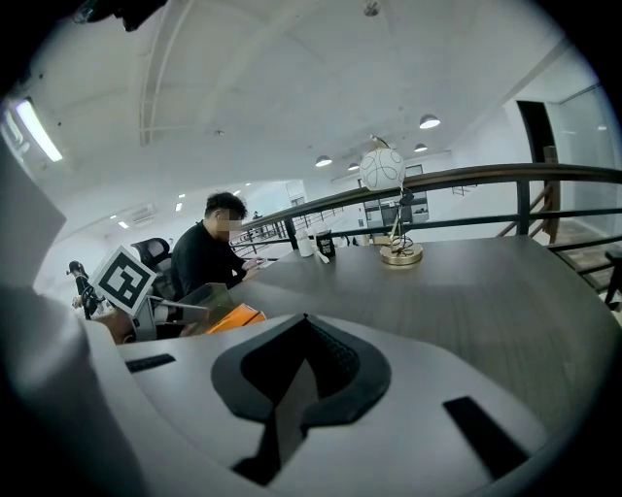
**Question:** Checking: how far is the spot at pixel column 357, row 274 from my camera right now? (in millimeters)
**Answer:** 463 millimeters

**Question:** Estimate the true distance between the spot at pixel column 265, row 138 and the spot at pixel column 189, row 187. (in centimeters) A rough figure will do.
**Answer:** 248 centimeters

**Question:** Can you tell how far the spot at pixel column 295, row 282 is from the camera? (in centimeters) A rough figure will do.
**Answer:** 52 centimeters

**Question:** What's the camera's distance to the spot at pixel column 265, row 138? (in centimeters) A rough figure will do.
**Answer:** 357 centimeters

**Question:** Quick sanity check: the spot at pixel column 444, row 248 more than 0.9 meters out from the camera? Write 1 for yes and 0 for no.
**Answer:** 0

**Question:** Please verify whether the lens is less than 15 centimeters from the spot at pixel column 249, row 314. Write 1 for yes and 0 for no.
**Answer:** 0

